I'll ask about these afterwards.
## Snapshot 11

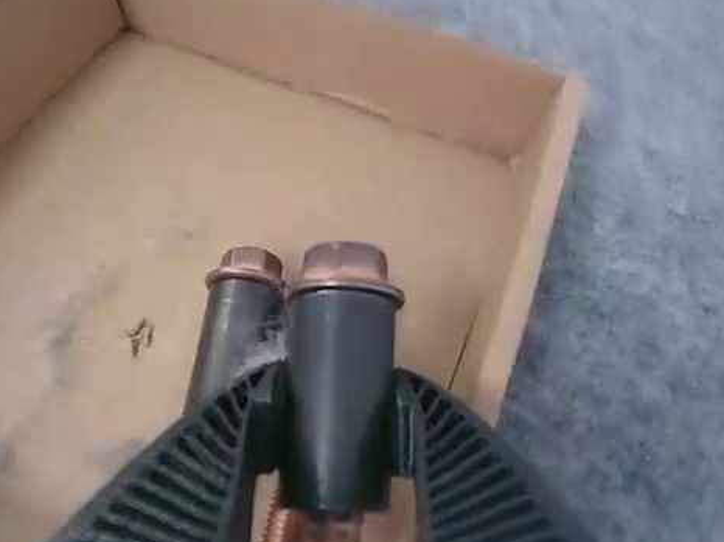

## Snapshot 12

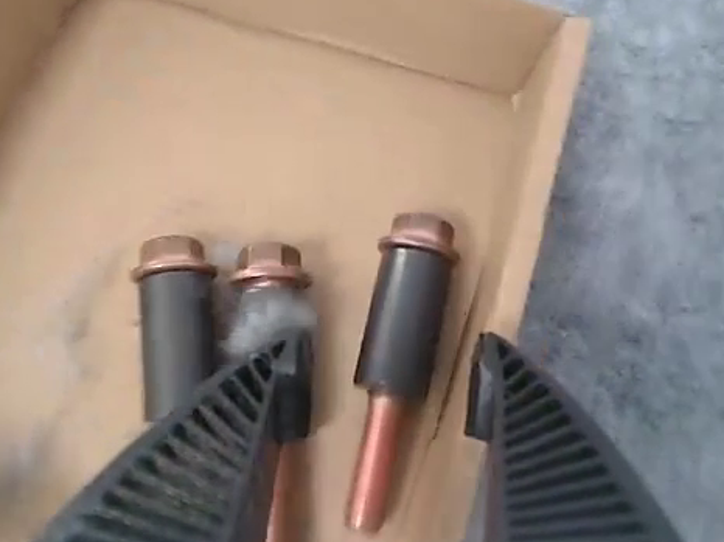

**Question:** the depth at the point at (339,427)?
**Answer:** 17.4 cm.

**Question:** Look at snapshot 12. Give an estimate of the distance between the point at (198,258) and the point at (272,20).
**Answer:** 8.0 cm.

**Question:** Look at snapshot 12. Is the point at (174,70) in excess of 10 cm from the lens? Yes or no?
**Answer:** Yes.

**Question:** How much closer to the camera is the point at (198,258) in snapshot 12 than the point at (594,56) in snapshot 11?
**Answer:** 5.3 cm.

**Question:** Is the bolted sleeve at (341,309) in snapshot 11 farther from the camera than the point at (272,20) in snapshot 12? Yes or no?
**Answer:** No.

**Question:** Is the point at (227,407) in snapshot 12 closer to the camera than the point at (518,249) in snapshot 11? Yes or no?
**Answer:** Yes.

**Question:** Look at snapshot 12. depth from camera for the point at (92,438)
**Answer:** 17.7 cm.

